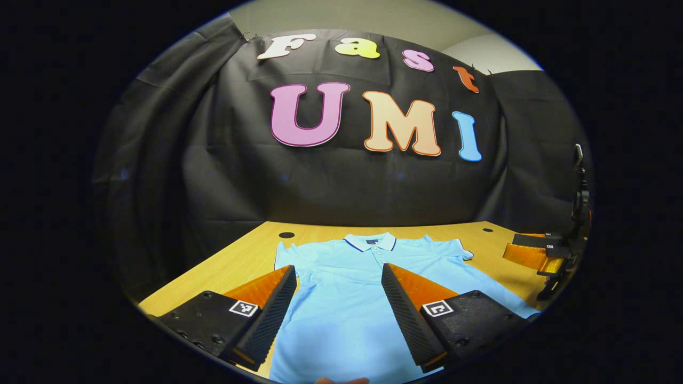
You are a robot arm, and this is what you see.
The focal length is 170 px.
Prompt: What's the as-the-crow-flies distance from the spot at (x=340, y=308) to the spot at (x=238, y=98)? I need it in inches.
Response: 34.8 inches

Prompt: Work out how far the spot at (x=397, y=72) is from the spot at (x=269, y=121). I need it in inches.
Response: 25.5 inches

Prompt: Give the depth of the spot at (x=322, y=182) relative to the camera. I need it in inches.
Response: 24.0 inches

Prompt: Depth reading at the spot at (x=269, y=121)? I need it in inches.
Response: 22.3 inches

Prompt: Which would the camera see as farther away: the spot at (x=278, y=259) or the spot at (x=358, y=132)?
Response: the spot at (x=358, y=132)

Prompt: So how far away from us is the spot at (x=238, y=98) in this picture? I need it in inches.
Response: 21.0 inches

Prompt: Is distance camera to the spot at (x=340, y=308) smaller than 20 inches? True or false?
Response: true

